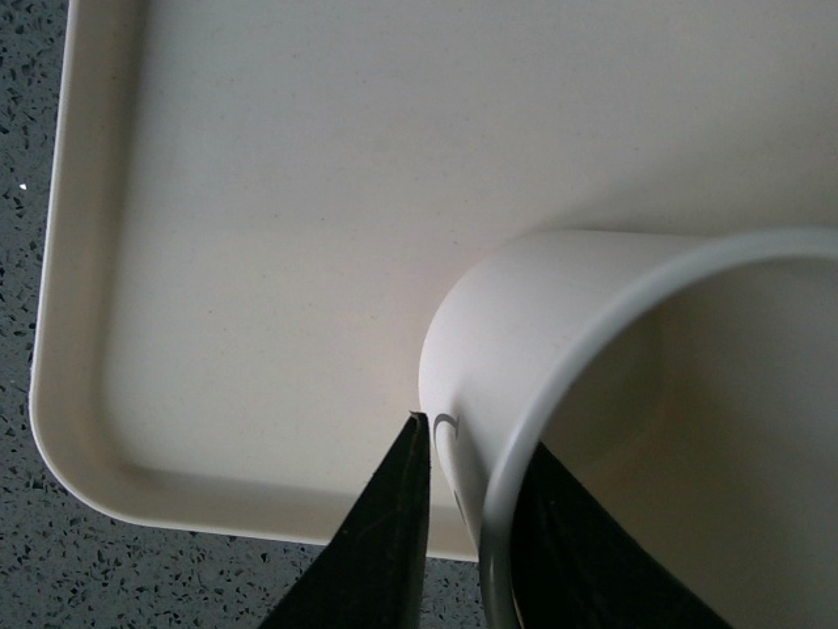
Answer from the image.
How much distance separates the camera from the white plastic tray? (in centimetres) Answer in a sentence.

From the viewpoint of this photo, the white plastic tray is 14.6 cm away.

